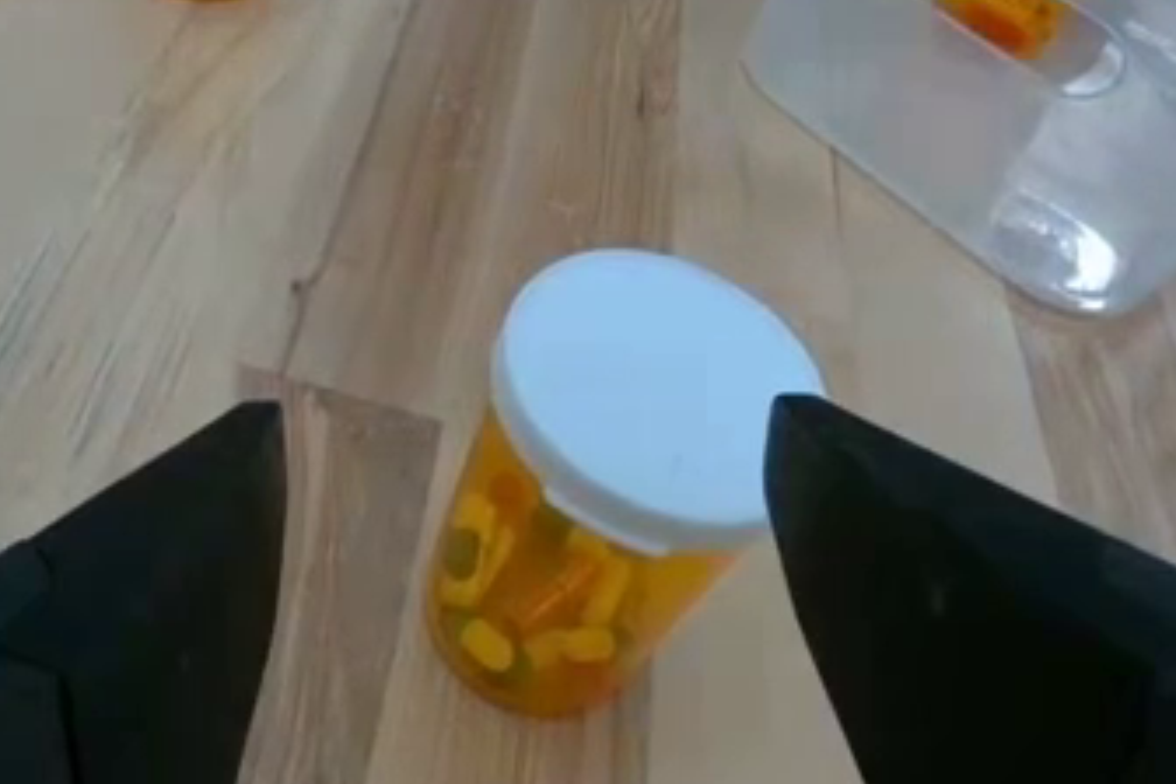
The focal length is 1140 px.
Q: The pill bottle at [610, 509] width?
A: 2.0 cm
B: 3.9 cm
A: B
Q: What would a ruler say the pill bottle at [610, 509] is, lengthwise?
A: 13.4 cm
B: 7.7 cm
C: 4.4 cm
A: B
